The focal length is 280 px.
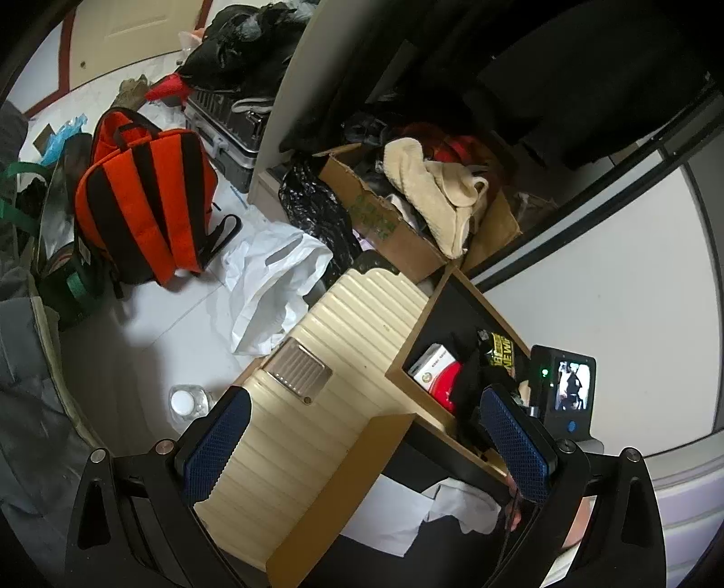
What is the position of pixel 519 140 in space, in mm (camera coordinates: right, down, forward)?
(227, -241, 308)

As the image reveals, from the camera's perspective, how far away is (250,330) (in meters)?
0.38

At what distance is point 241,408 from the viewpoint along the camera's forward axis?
0.09 m

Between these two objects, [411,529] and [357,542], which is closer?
[357,542]

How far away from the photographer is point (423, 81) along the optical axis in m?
0.55

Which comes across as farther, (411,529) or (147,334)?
(147,334)

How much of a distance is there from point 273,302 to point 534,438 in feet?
1.20

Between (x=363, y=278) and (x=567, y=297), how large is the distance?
1.059ft

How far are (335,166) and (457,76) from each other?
12.26 inches

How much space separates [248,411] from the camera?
100 mm

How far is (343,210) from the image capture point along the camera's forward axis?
583 mm

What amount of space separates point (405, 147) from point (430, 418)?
0.51 metres

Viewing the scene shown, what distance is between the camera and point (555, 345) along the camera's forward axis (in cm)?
41.5

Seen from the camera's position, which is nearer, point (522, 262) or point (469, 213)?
point (522, 262)

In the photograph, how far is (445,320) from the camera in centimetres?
41.1

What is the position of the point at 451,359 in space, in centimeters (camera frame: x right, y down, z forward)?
(10.4, 6.4, 31.6)

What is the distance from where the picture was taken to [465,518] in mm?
282
